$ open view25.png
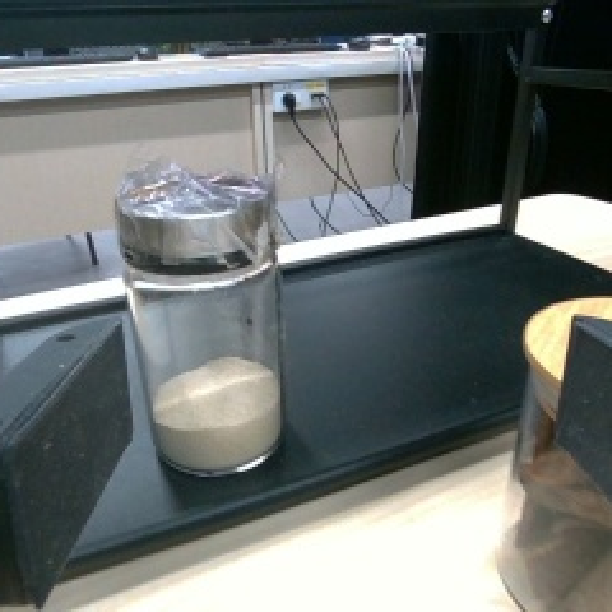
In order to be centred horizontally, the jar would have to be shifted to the right.
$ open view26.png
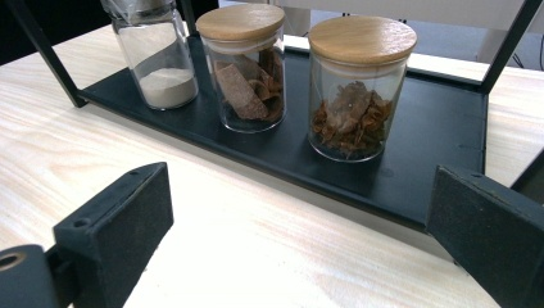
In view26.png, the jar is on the right.
